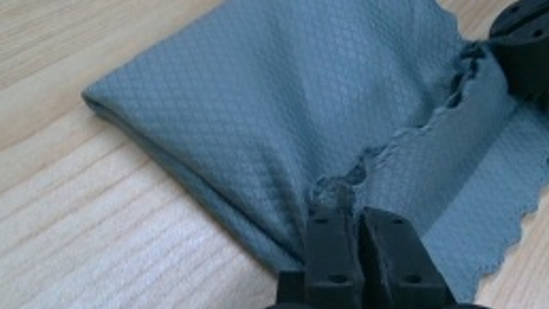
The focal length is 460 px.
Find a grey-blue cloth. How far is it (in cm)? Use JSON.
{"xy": [320, 99], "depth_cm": 13.1}
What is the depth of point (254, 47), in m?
0.127
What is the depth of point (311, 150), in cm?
12.1
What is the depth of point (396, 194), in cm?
11.0
